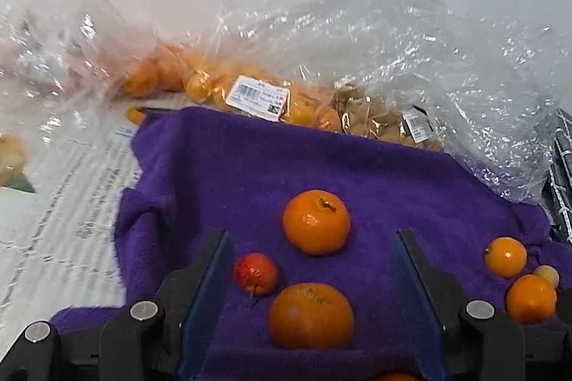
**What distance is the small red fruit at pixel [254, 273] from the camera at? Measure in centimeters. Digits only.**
18.9

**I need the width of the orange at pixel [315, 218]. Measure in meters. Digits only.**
0.042

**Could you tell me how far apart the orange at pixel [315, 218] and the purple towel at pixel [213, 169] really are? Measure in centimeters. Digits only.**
9.7

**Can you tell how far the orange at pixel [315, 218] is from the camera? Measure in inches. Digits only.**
8.8

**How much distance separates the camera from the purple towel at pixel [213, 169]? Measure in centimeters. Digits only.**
27.7

